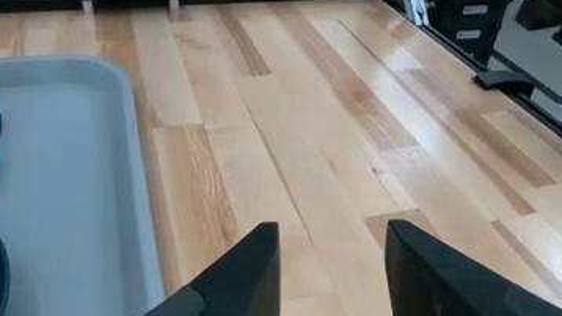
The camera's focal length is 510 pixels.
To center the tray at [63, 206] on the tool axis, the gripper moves 16.9 cm left and 9.7 cm down.
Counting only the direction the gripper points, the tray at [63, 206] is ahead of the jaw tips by 22.0 cm.
